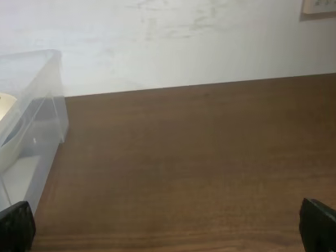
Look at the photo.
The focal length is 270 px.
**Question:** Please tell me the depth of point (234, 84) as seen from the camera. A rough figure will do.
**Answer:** The depth is 0.60 m.

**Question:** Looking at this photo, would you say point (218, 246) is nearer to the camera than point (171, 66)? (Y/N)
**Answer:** Y

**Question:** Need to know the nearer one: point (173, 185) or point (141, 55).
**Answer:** That would be point (173, 185).

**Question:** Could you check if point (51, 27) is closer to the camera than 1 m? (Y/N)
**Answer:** Y

